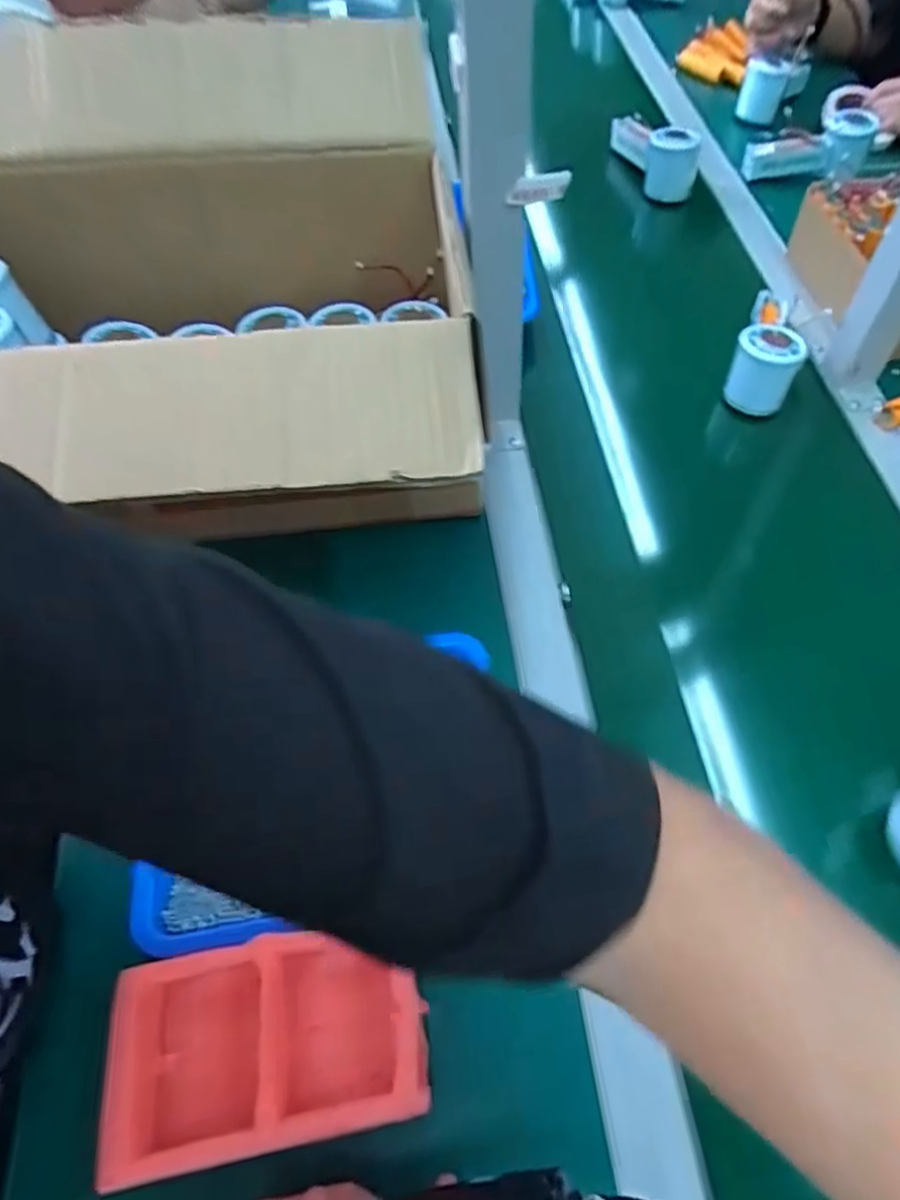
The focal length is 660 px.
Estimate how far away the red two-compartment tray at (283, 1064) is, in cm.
33.0
